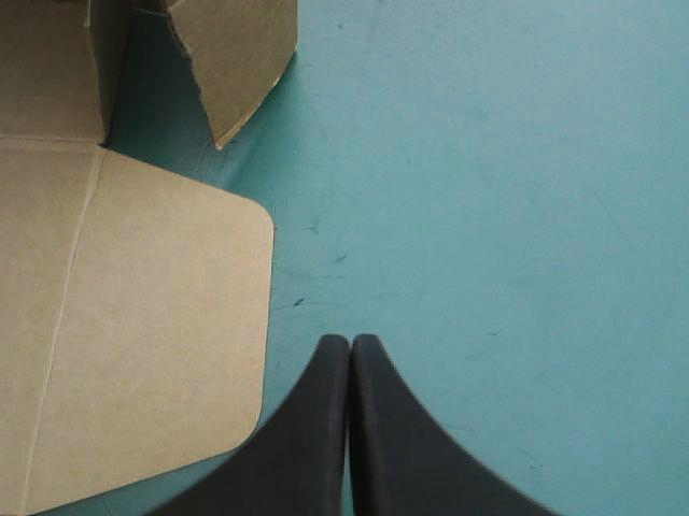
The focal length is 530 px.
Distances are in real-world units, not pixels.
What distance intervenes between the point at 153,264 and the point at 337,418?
0.21 m

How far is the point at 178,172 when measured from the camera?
293 millimetres

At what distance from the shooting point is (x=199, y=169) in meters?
0.29

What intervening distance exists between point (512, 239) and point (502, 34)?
143mm

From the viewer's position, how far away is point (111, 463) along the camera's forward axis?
238 mm

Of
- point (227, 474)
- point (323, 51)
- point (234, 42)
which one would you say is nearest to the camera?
point (227, 474)

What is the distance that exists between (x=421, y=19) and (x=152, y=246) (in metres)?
0.22

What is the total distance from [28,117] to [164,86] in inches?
2.85

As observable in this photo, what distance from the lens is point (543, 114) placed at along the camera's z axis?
0.33 m

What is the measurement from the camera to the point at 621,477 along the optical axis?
259 mm

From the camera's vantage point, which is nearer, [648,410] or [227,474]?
[227,474]

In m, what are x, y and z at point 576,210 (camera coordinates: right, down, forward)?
(0.135, -0.013, 0.309)

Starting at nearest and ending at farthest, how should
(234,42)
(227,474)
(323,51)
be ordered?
(227,474)
(234,42)
(323,51)

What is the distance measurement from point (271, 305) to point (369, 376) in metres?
0.18

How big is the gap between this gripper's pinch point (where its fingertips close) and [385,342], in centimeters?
15.2

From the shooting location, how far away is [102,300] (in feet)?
0.86

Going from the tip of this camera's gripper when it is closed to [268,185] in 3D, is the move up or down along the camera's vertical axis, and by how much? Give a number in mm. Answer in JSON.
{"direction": "up", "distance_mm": 59}

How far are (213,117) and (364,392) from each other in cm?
20.5

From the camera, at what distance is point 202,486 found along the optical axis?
0.06 metres

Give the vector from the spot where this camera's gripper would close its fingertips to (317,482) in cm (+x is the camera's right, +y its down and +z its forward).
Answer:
(-0.5, -0.2, -5.7)

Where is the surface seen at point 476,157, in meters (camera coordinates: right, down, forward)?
(0.079, -0.045, 0.316)

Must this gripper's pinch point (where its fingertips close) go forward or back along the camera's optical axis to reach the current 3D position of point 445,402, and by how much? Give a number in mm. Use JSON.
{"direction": "forward", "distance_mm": 141}

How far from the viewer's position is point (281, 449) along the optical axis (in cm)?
7.4

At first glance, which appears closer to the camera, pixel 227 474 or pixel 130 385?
pixel 227 474

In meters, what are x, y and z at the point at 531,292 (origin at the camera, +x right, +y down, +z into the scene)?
(0.102, 0.032, 0.289)

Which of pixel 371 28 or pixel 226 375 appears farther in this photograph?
pixel 371 28

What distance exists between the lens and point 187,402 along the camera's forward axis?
9.85 inches
